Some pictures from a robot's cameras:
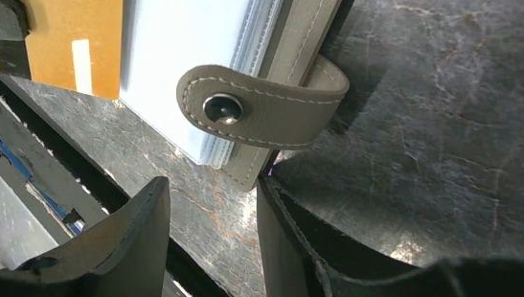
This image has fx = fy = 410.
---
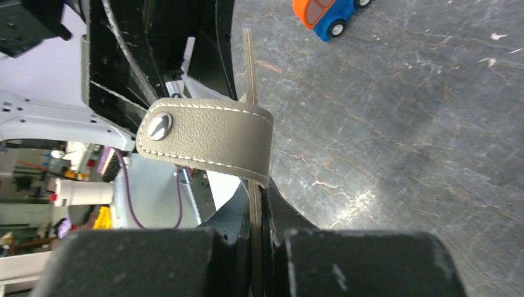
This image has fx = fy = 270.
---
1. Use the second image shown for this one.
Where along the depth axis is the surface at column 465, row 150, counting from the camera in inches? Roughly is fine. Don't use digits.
ten inches
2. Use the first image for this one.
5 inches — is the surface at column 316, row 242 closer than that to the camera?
yes
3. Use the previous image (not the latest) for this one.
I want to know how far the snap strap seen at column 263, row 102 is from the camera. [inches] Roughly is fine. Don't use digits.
four inches
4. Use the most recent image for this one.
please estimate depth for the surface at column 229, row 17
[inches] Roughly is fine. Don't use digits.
eight inches
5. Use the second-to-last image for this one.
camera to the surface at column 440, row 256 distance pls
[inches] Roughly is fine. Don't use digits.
five inches
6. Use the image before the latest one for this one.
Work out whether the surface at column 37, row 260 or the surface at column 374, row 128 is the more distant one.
the surface at column 374, row 128
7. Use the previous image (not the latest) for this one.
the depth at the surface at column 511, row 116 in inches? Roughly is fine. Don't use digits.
four inches
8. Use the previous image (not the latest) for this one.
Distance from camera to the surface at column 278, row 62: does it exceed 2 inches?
yes
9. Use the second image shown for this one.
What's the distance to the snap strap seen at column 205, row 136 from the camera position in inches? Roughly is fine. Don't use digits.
four inches
